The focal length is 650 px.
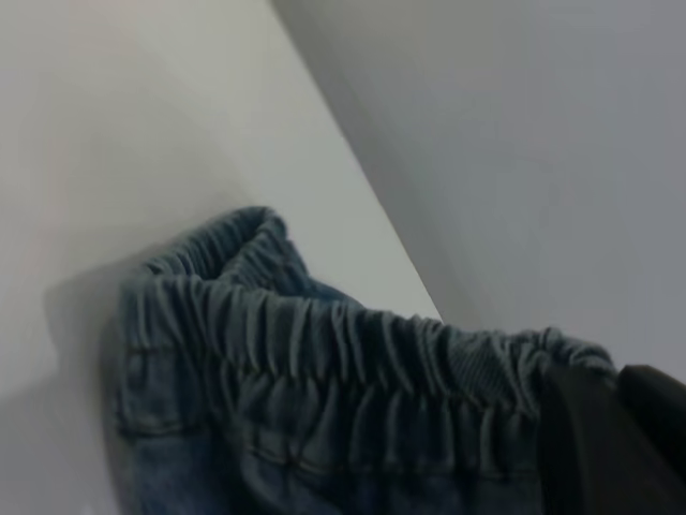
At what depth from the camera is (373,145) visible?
1.562ft

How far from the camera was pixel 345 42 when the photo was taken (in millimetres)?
454

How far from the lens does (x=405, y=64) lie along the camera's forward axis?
1.470 feet

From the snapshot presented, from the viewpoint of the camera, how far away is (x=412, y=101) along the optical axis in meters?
0.459

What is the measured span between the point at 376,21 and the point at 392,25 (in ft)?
0.038

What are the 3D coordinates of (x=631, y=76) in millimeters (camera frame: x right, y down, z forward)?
(170, -114, 400)

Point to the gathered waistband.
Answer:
(354, 354)

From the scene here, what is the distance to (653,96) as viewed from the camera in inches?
15.80

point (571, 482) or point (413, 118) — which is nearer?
point (571, 482)

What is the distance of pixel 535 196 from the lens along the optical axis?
46.3 centimetres

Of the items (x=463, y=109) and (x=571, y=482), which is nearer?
(x=571, y=482)

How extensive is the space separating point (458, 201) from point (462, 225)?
0.069ft

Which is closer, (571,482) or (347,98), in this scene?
(571,482)

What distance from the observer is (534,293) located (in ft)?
1.659

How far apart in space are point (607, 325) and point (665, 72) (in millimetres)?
190

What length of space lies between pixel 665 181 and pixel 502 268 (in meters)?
0.130

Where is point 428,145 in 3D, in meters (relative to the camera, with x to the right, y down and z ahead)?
(0.056, -0.086, 0.472)

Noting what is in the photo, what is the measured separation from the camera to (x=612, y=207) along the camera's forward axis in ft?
1.462
